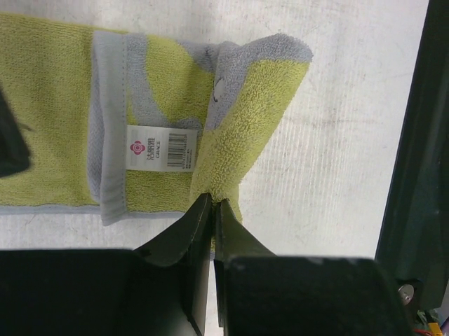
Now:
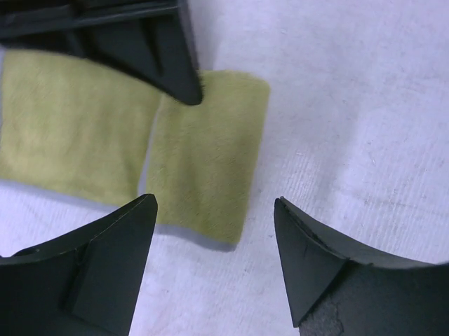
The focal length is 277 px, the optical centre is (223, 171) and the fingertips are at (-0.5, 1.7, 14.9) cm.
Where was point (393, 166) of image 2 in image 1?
[330, 87]
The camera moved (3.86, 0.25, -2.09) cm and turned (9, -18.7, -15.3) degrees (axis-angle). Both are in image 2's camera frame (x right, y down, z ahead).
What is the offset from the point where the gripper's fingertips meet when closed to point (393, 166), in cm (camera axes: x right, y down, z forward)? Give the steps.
Match in image 1: (330, 87)
Lens distortion: small
Without the rotation = (330, 87) rotated by (-9, 18.7, 15.3) degrees = (465, 170)
Shift in x = 465 − 393 = 72 px
Pixels from centre = 465 − 223 = 242 px
Depth = (focal length × move right − pixels from centre × move ahead) / shift = (277 × 3.86 − 242 × (-2.09)) / 72 = (1069.22 − (-505.78)) / 72 = 1575 / 72 = 21.9 cm
Right of the camera ≈ 13.7 cm
Down from the camera ≈ -0.3 cm
Offset = (right, down, depth) − fingertips = (13.7, -0.3, 21.9) − (-0.5, 1.7, 14.9) = (14.2, -2.0, 7.0) cm
Between the fingers? no
